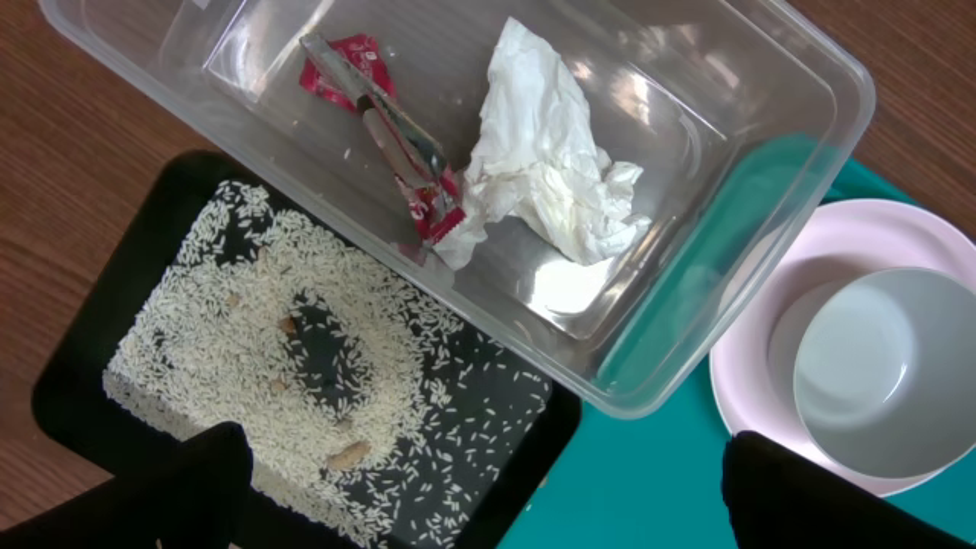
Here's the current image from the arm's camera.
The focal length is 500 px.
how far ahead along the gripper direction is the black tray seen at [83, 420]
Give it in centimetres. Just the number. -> 15.6
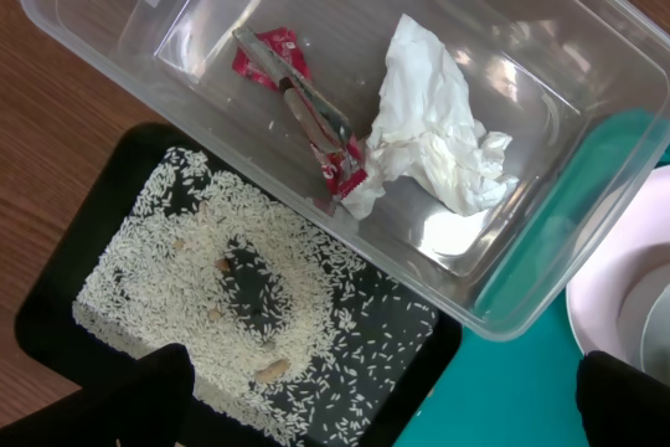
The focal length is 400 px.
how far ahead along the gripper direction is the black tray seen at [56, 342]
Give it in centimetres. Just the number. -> 15.7
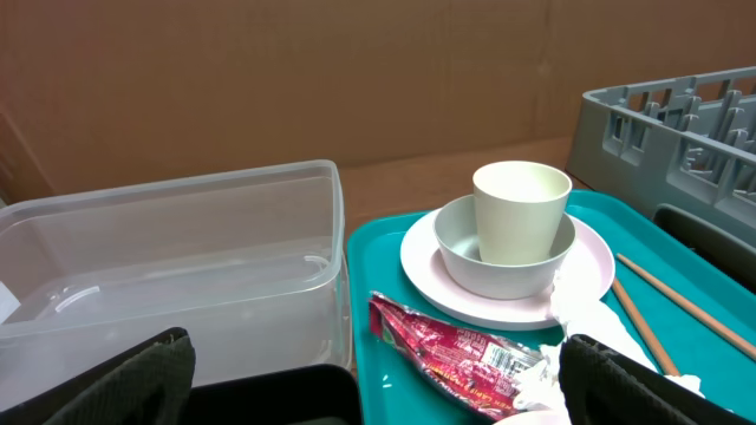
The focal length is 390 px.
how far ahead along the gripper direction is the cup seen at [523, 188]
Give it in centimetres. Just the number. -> 23.6
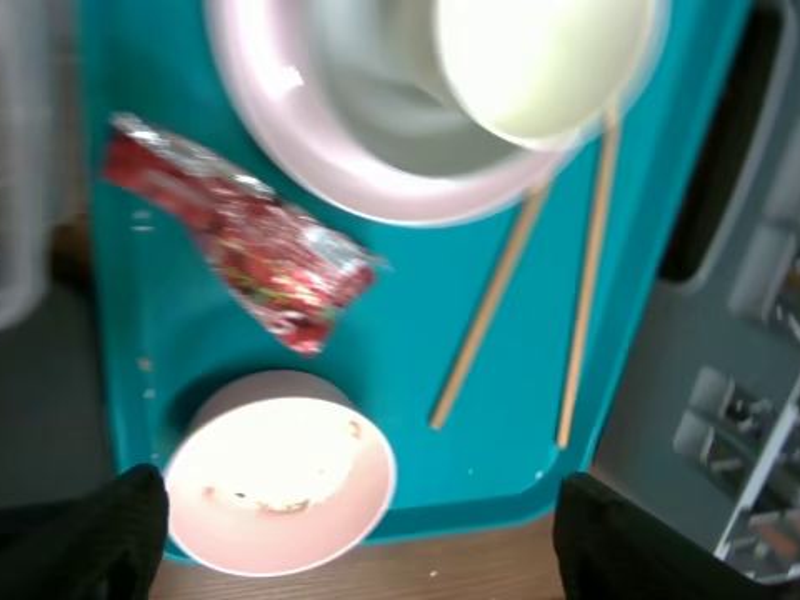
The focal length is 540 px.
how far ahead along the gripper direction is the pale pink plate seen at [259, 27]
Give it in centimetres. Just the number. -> 17.4
